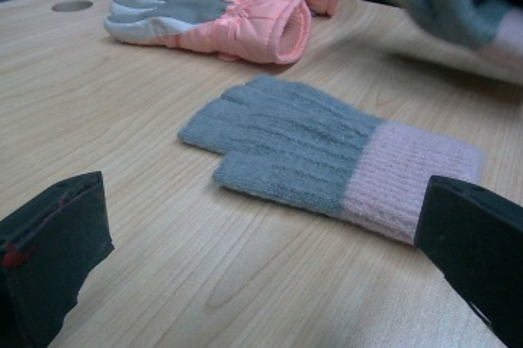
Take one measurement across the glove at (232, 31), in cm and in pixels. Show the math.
True span ≈ 18.5 cm
Edge pixels: (109, 31), (308, 31)
Apparent span = 308 − 109 = 199 px
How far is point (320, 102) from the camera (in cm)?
20.3
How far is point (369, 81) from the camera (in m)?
0.255
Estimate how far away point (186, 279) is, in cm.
13.0
